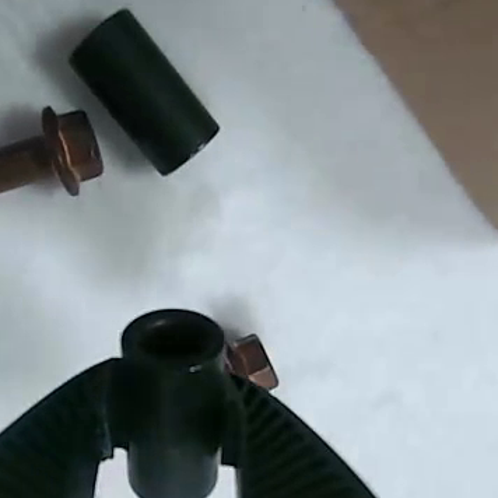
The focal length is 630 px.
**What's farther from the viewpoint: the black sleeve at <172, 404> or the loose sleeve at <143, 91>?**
loose sleeve

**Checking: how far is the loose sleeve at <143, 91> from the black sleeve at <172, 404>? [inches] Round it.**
3

